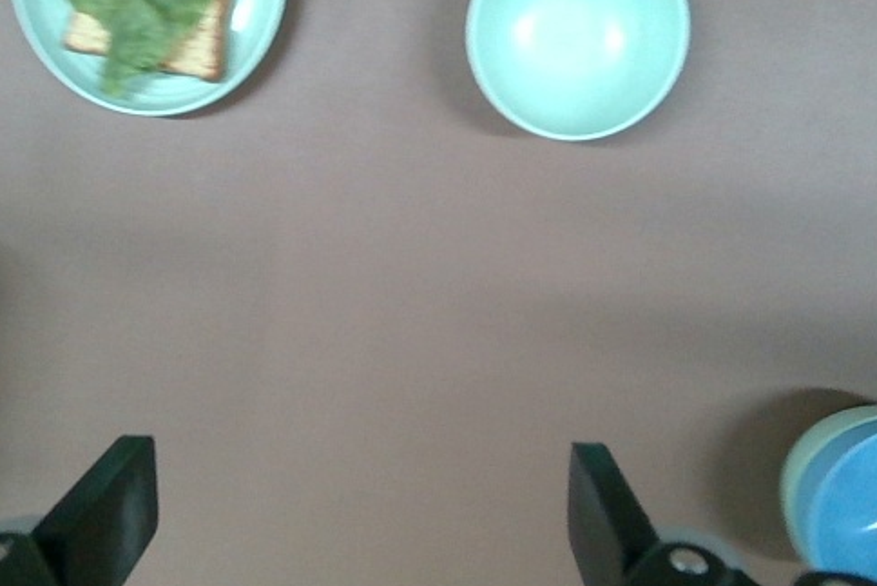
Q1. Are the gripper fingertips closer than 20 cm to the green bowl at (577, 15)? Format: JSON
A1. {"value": false}

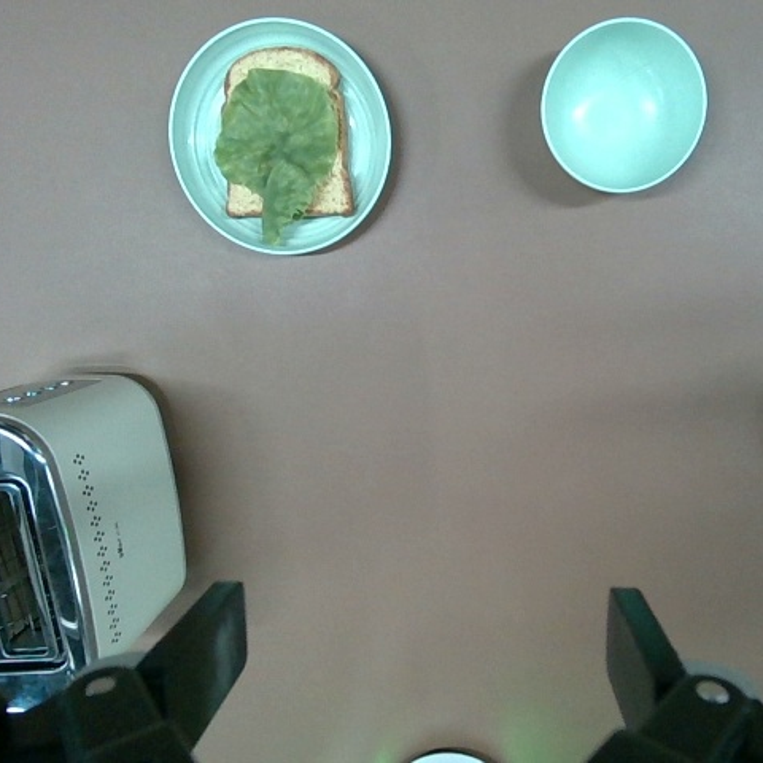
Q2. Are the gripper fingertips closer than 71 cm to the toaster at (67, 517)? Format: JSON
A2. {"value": true}

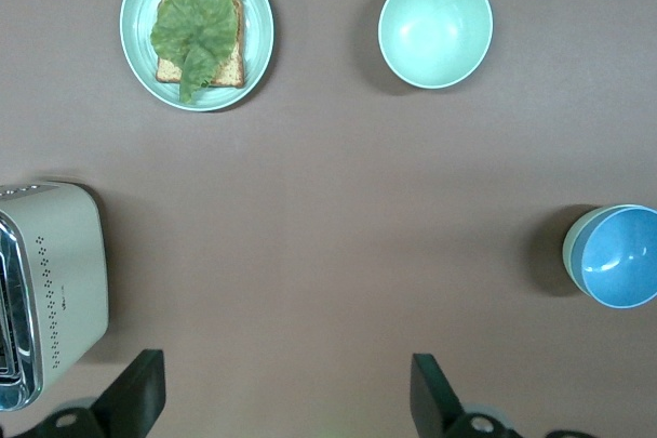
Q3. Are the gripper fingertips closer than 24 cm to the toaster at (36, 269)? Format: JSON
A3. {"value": false}

